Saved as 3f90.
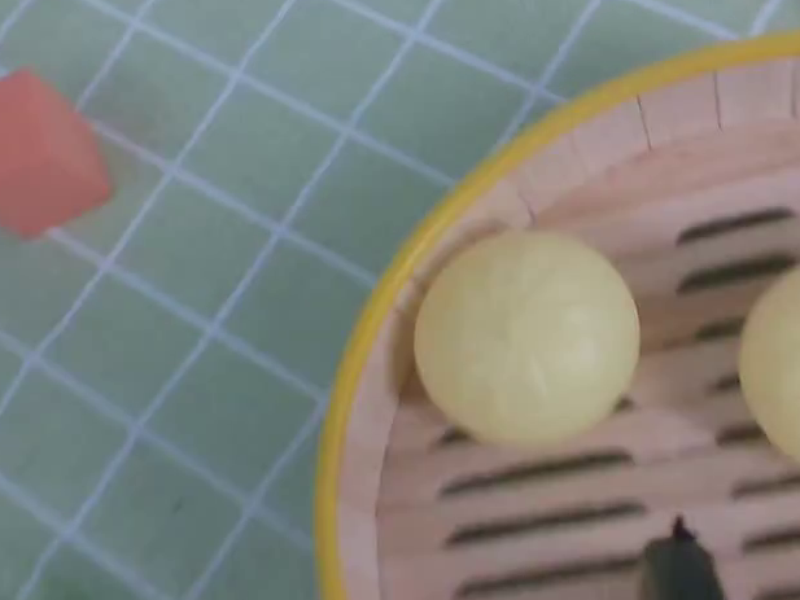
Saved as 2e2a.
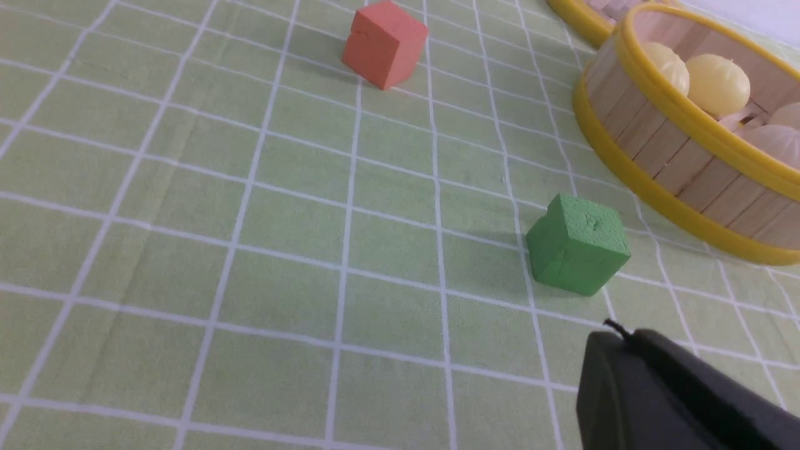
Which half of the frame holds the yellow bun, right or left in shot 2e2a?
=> right
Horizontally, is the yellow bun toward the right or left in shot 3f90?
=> right
